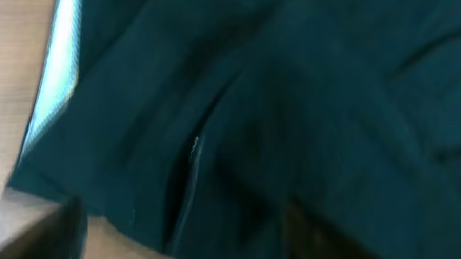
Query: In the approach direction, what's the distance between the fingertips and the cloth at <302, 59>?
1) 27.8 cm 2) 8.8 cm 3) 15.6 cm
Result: 3)
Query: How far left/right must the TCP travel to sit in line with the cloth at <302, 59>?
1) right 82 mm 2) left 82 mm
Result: 1)
